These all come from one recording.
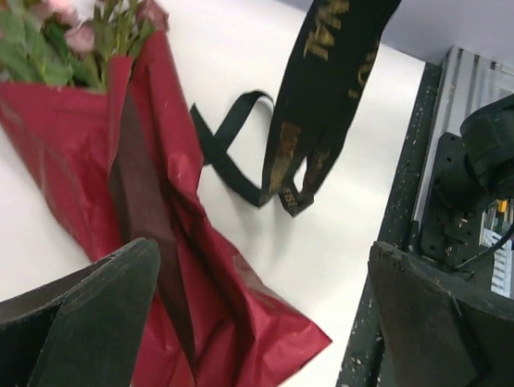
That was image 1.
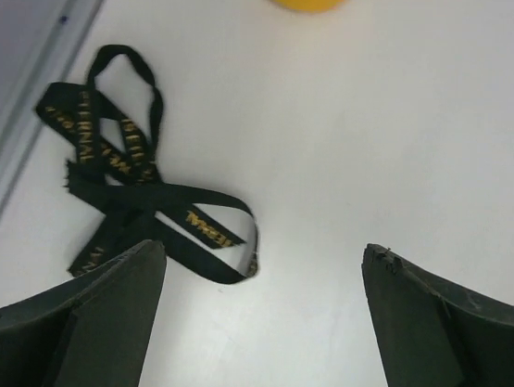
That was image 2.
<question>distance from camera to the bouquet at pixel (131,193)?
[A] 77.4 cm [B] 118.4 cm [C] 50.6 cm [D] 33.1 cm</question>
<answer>[D] 33.1 cm</answer>
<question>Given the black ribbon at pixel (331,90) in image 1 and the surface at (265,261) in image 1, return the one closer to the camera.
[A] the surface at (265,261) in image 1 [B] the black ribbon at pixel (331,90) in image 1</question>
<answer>[B] the black ribbon at pixel (331,90) in image 1</answer>
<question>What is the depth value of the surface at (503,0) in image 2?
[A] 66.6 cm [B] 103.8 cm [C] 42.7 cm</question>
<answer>[C] 42.7 cm</answer>
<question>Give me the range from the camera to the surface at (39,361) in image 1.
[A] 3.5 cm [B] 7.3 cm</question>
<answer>[B] 7.3 cm</answer>
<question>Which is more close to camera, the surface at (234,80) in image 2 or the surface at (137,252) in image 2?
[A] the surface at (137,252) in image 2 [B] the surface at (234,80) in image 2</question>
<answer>[A] the surface at (137,252) in image 2</answer>
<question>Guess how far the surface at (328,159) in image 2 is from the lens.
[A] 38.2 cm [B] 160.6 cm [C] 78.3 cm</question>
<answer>[A] 38.2 cm</answer>
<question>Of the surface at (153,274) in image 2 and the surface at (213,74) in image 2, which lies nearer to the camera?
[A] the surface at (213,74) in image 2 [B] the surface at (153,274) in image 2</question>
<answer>[B] the surface at (153,274) in image 2</answer>
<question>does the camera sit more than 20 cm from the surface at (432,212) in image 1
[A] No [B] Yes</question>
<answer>[B] Yes</answer>
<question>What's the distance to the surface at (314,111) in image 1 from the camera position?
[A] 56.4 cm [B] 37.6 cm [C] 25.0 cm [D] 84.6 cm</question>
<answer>[C] 25.0 cm</answer>
